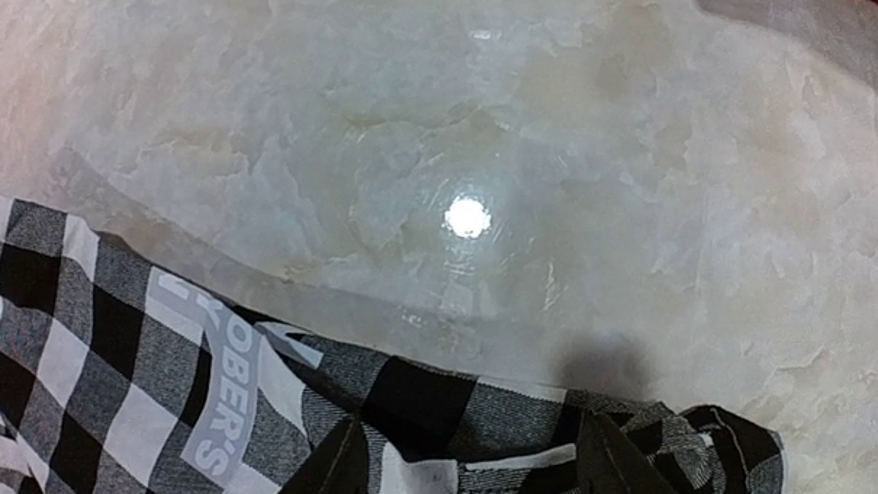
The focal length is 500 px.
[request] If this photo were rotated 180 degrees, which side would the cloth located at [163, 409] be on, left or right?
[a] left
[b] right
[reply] [b] right
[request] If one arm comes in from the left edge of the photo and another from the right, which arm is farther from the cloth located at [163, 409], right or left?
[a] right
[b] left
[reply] [a] right
